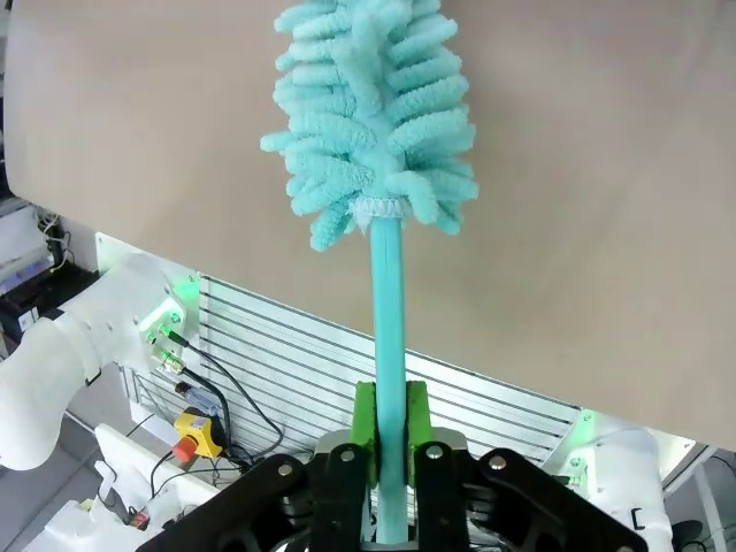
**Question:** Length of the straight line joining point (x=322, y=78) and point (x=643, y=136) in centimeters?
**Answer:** 24.5cm

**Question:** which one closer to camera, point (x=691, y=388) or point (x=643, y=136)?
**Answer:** point (x=643, y=136)

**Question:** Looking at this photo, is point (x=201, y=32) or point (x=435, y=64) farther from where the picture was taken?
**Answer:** point (x=201, y=32)

